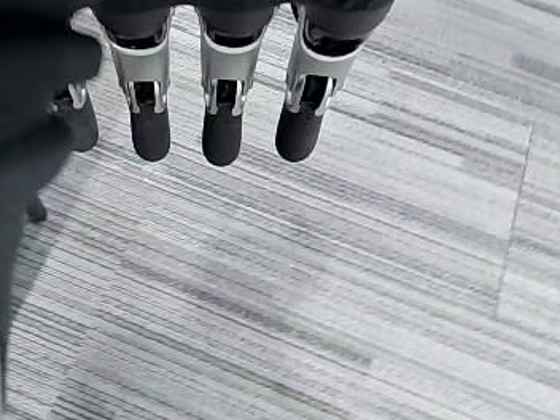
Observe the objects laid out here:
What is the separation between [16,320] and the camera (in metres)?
0.53

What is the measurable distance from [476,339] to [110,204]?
0.47m

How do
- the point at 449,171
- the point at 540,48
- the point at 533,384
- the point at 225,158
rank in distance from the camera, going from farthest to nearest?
the point at 540,48 > the point at 449,171 > the point at 533,384 > the point at 225,158

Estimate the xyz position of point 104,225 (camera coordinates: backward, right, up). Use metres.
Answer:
(-0.598, -0.219, -0.018)

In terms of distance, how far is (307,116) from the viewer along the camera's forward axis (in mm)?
174

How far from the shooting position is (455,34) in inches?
32.32

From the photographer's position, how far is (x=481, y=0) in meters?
0.86

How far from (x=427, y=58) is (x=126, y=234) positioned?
19.86 inches

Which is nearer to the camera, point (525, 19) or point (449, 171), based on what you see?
point (449, 171)

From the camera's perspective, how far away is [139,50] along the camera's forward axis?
143mm

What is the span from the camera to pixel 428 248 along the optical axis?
0.67m

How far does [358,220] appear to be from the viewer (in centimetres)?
66.6

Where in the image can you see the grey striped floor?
(470, 326)

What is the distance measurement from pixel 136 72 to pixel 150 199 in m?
0.49

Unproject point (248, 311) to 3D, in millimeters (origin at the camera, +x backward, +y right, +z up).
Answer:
(-590, -37, -120)

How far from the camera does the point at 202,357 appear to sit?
0.56 m

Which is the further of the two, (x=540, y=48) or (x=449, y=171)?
(x=540, y=48)
